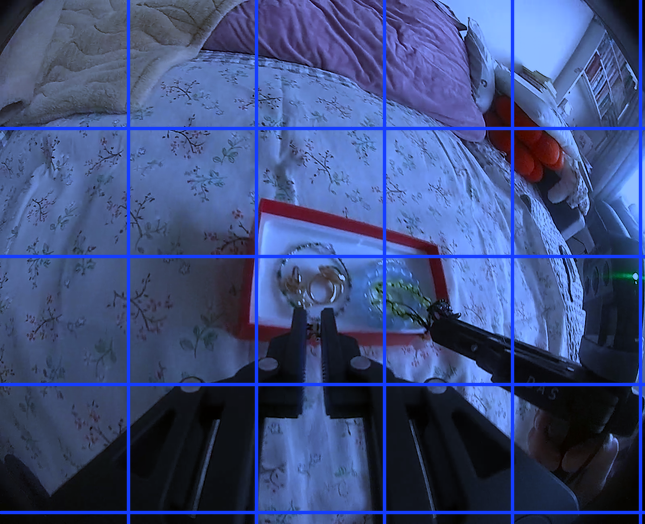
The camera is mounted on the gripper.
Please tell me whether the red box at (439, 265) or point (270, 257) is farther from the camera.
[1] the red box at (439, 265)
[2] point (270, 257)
1

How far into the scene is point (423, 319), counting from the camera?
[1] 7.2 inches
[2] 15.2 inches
1

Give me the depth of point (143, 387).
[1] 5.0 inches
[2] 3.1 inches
1

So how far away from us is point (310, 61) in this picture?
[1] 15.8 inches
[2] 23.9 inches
1

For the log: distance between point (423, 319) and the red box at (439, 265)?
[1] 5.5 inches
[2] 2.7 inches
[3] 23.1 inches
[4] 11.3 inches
2

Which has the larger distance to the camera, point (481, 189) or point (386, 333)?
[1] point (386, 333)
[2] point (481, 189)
2

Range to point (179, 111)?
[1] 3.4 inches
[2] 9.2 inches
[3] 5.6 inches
2

